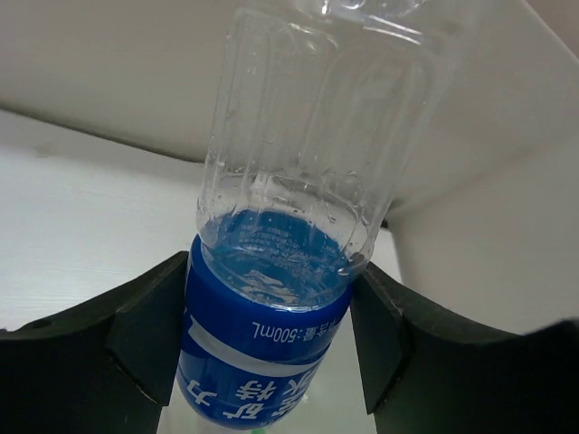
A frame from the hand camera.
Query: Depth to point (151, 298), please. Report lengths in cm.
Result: 10.2 cm from the camera.
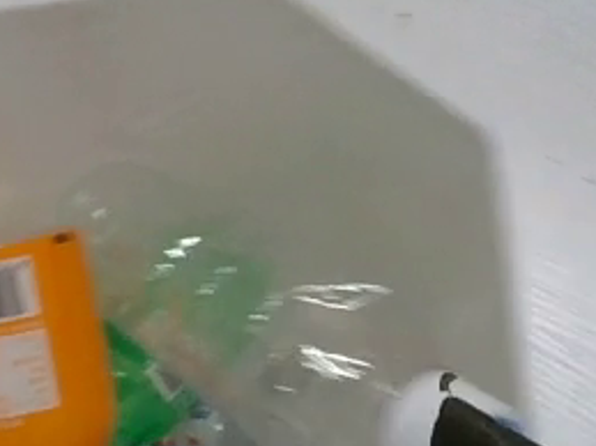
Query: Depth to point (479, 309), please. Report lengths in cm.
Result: 26.1 cm from the camera.
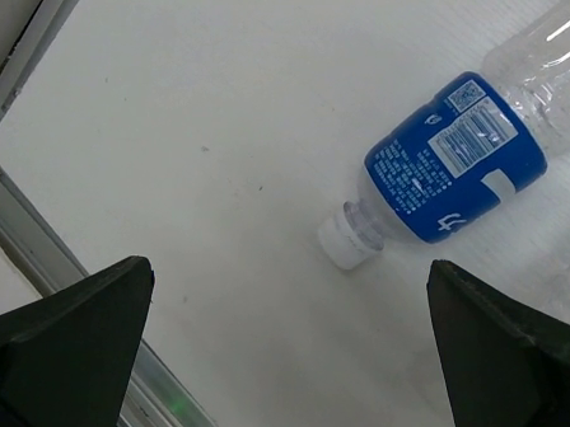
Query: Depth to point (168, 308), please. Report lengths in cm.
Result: 35.8 cm from the camera.
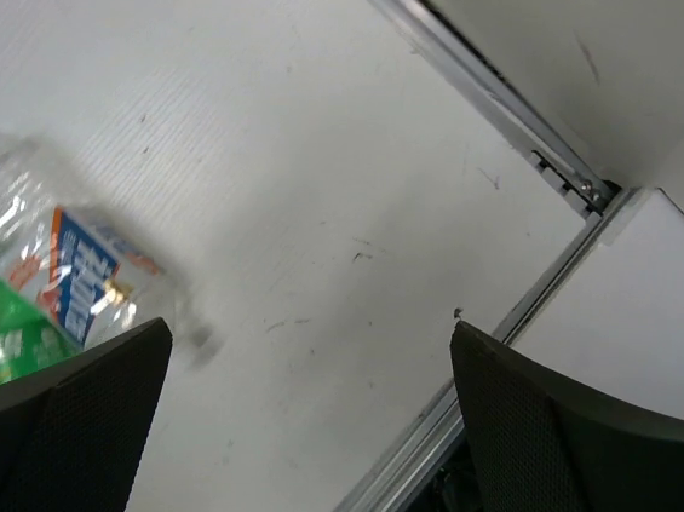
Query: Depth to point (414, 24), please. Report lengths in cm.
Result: 36.6 cm from the camera.
